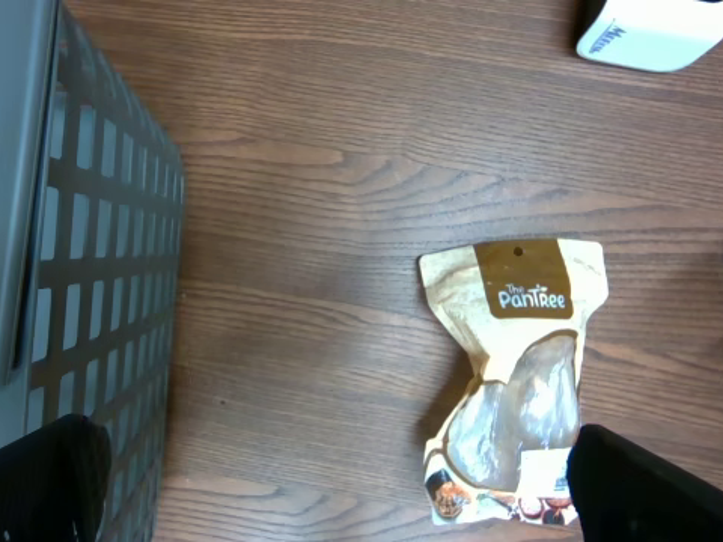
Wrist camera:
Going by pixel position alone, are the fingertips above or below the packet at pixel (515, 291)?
Below.
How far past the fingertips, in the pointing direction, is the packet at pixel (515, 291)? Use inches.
10.2 in.
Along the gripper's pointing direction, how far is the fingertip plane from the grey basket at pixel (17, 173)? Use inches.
2.8 in.
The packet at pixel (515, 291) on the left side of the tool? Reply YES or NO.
NO.
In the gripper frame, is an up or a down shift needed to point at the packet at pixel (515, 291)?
Down.
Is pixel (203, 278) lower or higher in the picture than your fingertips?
Higher.
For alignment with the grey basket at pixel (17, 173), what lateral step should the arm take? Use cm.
9.4 cm left.
